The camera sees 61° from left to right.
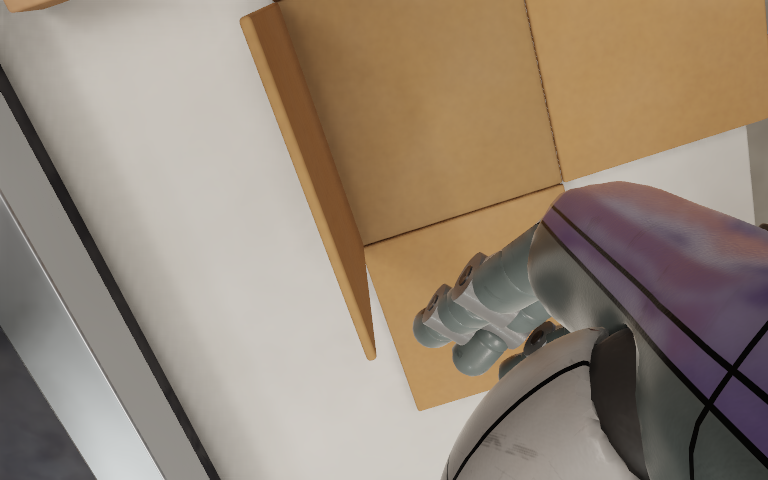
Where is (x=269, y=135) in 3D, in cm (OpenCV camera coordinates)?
(-7.1, -6.5, 40.3)

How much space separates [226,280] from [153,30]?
0.163m

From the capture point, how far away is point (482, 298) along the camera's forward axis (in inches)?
6.70

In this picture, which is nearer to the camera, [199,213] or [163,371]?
[199,213]

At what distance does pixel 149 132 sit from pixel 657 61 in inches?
12.34

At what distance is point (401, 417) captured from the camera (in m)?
0.490

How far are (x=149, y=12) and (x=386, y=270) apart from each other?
21.3 centimetres

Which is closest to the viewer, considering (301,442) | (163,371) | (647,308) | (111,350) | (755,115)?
(647,308)

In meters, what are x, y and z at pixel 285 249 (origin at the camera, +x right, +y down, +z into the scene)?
(-0.065, 0.006, 0.432)

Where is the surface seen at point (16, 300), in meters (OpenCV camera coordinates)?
(-0.198, 0.033, 0.351)

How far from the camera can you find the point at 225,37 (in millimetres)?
379

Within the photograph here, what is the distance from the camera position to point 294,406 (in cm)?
47.9

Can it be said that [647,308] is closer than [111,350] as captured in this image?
Yes

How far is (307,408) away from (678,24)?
356 millimetres

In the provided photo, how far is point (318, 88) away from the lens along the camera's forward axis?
39.1 cm

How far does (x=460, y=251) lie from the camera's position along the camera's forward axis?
1.432 ft

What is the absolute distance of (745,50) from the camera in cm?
40.0

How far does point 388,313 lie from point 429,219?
0.239ft

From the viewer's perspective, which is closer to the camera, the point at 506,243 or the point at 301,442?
the point at 506,243

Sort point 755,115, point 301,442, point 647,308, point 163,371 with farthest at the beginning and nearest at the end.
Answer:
point 301,442 → point 163,371 → point 755,115 → point 647,308

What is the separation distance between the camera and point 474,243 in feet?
1.427

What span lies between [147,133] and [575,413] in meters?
0.366

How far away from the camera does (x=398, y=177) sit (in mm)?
416
